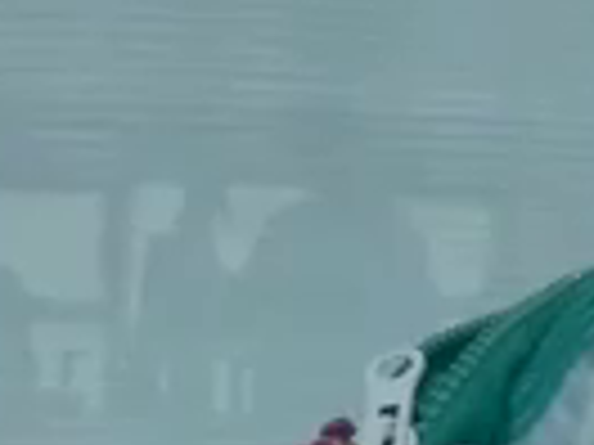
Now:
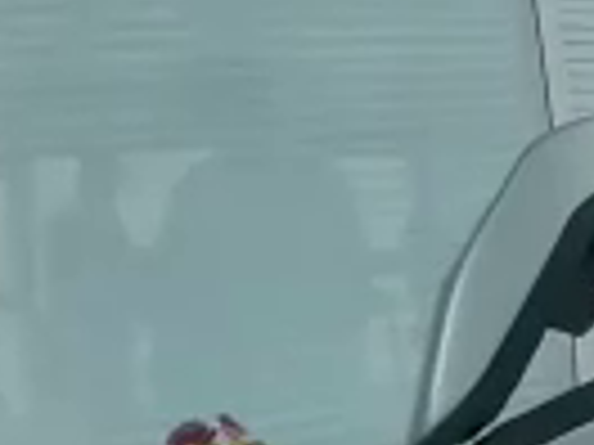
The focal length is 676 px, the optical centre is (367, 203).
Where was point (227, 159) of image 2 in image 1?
[352, 190]
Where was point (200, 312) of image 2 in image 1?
[316, 324]
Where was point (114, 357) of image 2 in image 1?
[237, 356]
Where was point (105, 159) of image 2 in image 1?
[245, 180]
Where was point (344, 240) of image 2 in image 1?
[449, 271]
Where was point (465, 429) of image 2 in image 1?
moved
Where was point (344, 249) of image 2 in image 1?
[448, 279]
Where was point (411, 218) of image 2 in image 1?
[510, 256]
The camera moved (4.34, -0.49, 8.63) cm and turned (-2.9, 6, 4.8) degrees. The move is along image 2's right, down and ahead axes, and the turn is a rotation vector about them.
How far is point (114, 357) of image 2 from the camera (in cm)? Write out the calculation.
In image 1: (237, 356)
Lens distortion: too large to triangulate
Depth ≈ 65.8 cm
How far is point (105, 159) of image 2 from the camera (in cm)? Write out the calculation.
In image 1: (245, 180)
Lens distortion: too large to triangulate
Depth ≈ 66.8 cm
